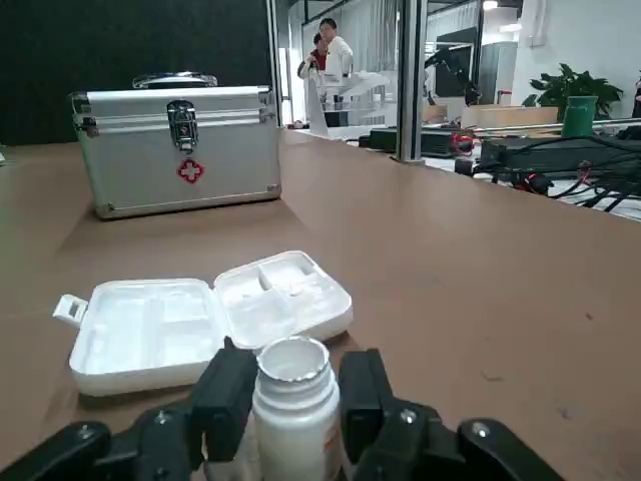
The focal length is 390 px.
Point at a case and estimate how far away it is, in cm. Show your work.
Location: (170, 149)
Endpoints: (84, 156), (277, 140)
Span in pixels = √((277 − 84)² + (156 − 140)²) = 194 px
Actual span ≈ 24.1 cm
Depth = focal length × actual span / span in pixels = 390 × 24.1 / 194 = 48.4 cm
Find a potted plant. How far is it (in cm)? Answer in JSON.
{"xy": [571, 84], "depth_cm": 332.5}
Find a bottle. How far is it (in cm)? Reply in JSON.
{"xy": [296, 395], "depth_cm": 11.9}
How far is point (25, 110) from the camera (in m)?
1.500
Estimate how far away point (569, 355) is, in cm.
22.1
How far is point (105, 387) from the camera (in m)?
0.186
